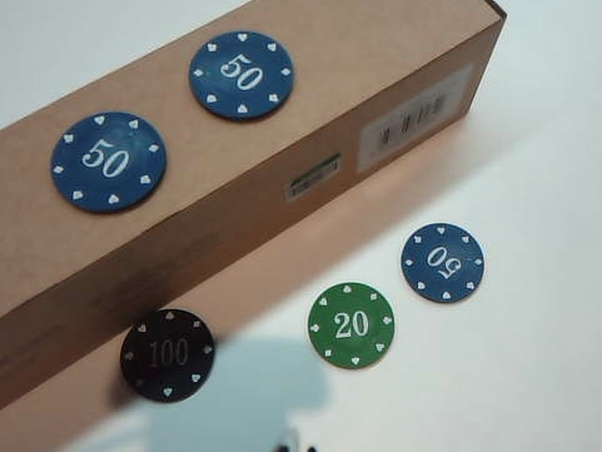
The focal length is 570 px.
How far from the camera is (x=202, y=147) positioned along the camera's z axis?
8.30 inches

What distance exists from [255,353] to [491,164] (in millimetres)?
147

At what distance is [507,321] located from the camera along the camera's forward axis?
250 millimetres

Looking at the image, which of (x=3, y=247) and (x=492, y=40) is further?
(x=492, y=40)

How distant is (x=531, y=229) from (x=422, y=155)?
64 millimetres

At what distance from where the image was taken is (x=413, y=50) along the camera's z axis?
0.224 m

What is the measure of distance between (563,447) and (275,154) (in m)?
0.170

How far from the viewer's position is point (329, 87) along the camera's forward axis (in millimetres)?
219

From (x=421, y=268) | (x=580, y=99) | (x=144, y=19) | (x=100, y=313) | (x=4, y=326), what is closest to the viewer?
(x=4, y=326)

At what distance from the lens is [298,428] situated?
23.7 centimetres

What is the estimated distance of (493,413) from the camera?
23.6 centimetres

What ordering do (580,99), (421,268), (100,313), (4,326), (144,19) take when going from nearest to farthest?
(4,326)
(100,313)
(421,268)
(580,99)
(144,19)

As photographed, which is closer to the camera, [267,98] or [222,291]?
[267,98]

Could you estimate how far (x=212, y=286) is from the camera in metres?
0.261

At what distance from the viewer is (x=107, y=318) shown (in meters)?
0.235

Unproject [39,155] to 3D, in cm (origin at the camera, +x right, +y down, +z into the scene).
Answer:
(-9.2, -2.5, 21.1)

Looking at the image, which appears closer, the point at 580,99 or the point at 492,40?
the point at 492,40

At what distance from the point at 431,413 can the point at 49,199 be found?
0.558 feet

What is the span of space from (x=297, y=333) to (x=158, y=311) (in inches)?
2.43

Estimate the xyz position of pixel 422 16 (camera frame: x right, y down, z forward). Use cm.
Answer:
(4.9, -8.5, 23.0)

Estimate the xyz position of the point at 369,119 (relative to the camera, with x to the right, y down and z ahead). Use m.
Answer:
(0.028, -0.043, 0.230)

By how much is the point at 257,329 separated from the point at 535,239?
13.8 cm

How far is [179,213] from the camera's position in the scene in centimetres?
20.3
